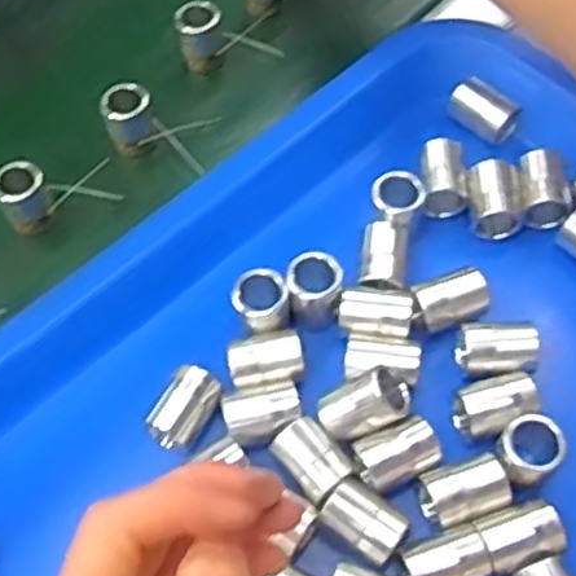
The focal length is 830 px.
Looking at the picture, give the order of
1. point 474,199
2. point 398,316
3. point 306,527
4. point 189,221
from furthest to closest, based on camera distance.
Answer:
1. point 189,221
2. point 474,199
3. point 398,316
4. point 306,527

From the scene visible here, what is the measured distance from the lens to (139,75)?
47.0 cm

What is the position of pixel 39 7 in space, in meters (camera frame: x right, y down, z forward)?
(-0.147, -0.165, 0.502)

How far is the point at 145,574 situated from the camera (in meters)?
0.232

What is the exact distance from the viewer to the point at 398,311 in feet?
1.155

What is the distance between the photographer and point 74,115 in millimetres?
456

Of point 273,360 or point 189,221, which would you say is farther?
point 189,221

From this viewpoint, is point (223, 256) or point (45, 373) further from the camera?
point (223, 256)

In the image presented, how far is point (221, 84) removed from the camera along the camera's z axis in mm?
484

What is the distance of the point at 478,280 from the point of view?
357mm

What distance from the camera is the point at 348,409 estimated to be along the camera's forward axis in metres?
0.326

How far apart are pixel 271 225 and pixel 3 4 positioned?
0.218 metres

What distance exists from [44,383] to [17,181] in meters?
0.096

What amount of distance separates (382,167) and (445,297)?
10.9cm

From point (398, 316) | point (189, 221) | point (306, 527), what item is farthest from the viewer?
point (189, 221)

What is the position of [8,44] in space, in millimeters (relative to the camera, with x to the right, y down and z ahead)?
(-159, -138, 481)

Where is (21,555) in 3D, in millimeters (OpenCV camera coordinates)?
(-111, 112, 339)

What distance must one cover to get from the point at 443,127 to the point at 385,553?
8.73 inches

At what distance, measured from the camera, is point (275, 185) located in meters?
0.436

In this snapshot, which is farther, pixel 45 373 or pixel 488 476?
pixel 45 373

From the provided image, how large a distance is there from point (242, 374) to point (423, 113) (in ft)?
0.583

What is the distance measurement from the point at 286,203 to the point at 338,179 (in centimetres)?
3.0

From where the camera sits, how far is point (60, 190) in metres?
0.416
